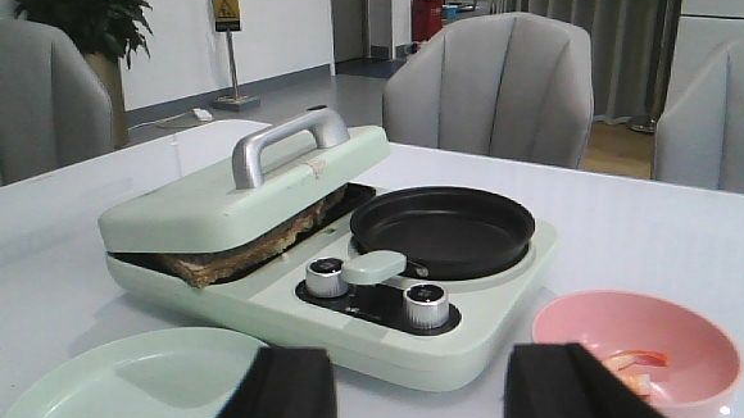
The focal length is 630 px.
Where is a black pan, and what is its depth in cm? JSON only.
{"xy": [457, 234], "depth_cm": 59.1}
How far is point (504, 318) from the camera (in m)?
0.45
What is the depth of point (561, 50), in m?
1.32
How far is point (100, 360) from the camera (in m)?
0.48
